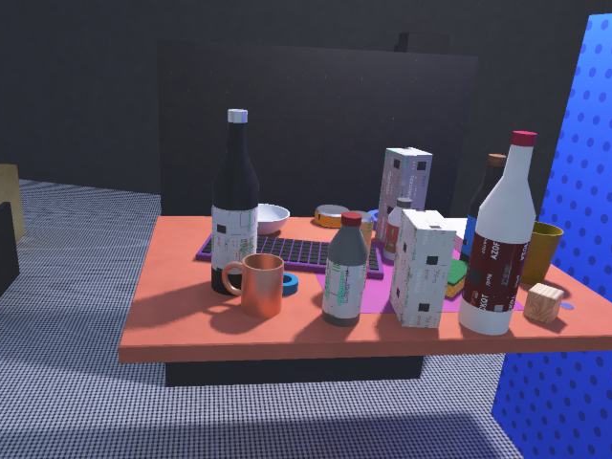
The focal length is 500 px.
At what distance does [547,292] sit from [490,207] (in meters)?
0.205

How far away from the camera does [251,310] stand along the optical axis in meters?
0.768

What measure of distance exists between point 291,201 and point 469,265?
726mm

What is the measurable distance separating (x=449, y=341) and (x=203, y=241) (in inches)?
21.19

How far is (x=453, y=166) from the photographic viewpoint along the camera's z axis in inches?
58.45

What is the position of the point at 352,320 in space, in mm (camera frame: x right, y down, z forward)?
(70, 139, 765)

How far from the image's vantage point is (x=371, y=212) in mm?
1244

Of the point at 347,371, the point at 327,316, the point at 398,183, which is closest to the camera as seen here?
the point at 327,316

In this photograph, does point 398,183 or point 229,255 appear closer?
point 229,255

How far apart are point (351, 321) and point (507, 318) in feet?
0.775

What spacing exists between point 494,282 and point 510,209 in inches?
4.36

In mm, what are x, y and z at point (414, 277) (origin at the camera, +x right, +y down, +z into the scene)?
(160, 72, 752)

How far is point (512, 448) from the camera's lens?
147.1 centimetres

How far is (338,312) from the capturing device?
0.756m

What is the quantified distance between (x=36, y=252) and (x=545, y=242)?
2.354m

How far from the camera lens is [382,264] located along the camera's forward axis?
100.5 centimetres

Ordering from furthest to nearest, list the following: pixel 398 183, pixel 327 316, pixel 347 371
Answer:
1. pixel 347 371
2. pixel 398 183
3. pixel 327 316

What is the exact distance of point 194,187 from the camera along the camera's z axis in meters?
1.365

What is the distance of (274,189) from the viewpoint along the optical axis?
1.409m

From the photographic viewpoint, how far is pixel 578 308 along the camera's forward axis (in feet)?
2.926

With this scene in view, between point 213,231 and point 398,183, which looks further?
point 398,183

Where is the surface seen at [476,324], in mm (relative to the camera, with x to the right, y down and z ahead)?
(260, 146, 781)
